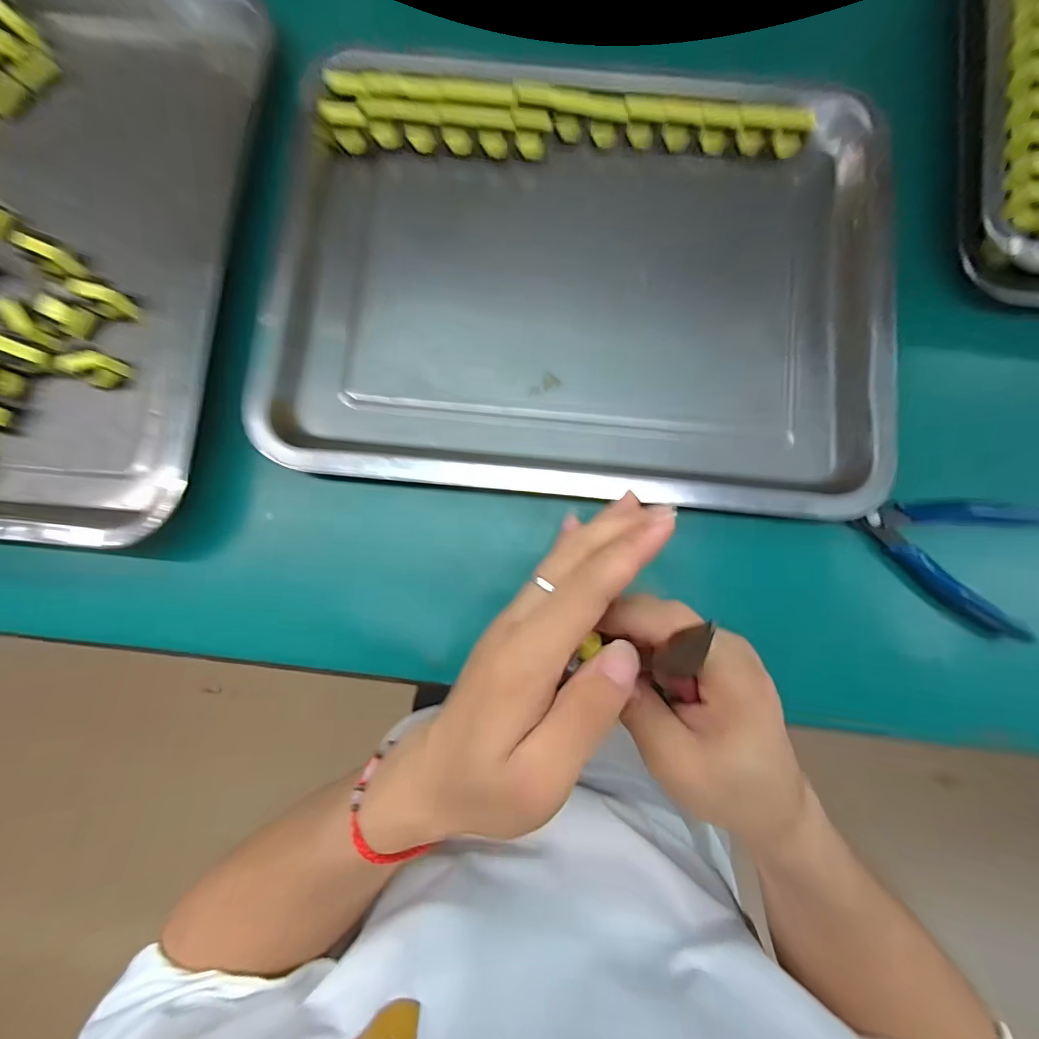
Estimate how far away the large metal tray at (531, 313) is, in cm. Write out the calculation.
Opposite edges: (275, 260), (894, 313)
Physical size ~ 40.8 cm
Size in pixels = sqrt((894 - 275)**2 + (313 - 260)**2) = 621 px
Focal length ~ 440 px
Depth = focal length * physical size / size in pixels = 440 * 40.8 / 621 = 28.9 cm
